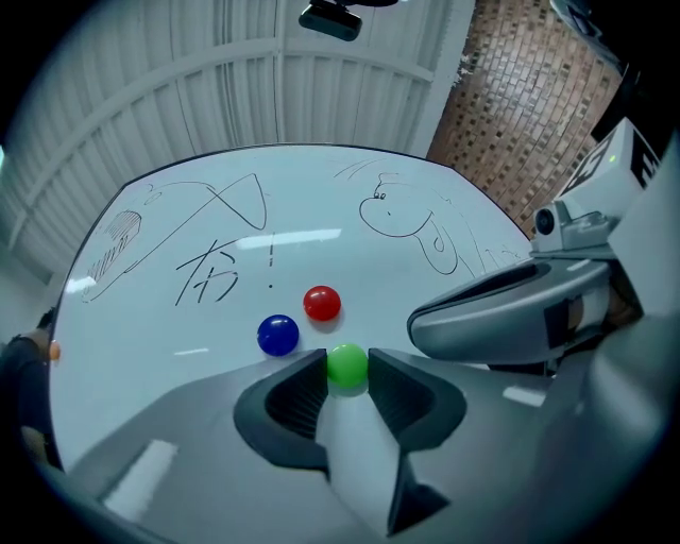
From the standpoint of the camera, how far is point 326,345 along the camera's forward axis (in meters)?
0.112

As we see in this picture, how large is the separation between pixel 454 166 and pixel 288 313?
1.694 m

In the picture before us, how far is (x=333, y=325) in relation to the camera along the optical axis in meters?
0.122

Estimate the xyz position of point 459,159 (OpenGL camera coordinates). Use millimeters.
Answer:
(988, 940, -1028)

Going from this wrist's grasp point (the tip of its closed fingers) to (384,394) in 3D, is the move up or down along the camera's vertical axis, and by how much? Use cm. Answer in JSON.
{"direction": "down", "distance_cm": 2.0}

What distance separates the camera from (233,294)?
0.386 feet

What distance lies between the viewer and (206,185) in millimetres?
198

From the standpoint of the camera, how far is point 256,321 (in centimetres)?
11.1

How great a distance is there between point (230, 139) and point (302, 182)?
149.1 centimetres

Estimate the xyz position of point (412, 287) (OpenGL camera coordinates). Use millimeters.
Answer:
(71, -18, -157)

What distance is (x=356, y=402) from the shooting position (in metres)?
0.093

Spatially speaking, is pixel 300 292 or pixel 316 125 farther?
pixel 316 125

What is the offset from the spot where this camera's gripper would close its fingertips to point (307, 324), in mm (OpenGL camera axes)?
(-36, 11, -8)

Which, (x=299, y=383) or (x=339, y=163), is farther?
(x=339, y=163)

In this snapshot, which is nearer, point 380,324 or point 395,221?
point 380,324

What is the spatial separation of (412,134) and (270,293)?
2065 mm

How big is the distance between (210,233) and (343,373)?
7.58 inches

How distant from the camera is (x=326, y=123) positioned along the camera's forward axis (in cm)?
115.5

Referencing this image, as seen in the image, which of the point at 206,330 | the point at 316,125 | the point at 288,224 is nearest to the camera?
the point at 206,330

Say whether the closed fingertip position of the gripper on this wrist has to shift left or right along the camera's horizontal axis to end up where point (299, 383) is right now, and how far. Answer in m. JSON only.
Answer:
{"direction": "left", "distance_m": 0.029}

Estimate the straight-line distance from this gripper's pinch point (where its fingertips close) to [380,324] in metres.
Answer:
0.031

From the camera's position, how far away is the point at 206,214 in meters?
0.162

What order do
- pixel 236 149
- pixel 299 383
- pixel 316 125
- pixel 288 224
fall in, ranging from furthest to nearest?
pixel 316 125
pixel 236 149
pixel 288 224
pixel 299 383

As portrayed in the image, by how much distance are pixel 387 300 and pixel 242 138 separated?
1.688 meters

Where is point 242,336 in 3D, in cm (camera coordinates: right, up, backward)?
(-7.5, -4.9, -10.2)

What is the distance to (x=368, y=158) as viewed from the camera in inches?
14.31

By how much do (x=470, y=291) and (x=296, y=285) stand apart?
125 millimetres
